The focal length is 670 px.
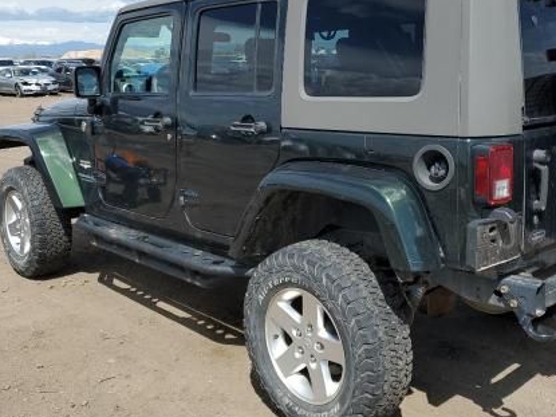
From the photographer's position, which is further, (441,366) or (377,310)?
(441,366)

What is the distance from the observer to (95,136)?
4771mm

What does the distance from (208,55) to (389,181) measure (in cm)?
155

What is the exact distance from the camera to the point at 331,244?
3051 millimetres

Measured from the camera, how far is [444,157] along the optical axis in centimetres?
262

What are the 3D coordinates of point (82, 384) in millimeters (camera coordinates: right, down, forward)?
(-1047, 939, 3747)

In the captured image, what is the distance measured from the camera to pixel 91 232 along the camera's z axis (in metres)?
4.70

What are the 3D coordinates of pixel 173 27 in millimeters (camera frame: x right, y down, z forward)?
(-627, -1088, 4020)

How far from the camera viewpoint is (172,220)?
4159 mm

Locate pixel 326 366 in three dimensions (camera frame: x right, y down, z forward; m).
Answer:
(0.22, 0.71, 3.08)

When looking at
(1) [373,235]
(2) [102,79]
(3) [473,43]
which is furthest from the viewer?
(2) [102,79]

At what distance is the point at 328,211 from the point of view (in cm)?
329

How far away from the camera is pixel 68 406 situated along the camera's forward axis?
3.51 meters

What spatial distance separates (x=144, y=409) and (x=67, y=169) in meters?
2.33

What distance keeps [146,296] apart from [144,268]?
0.70 metres

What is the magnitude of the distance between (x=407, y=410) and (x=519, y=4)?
198 cm

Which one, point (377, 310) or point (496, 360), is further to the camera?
point (496, 360)

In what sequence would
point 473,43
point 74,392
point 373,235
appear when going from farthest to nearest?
point 74,392
point 373,235
point 473,43

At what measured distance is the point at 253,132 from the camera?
3405mm

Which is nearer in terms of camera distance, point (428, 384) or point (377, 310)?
point (377, 310)

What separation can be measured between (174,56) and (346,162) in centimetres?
152

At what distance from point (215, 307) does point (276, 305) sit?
5.39ft

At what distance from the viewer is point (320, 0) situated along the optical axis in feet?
10.2
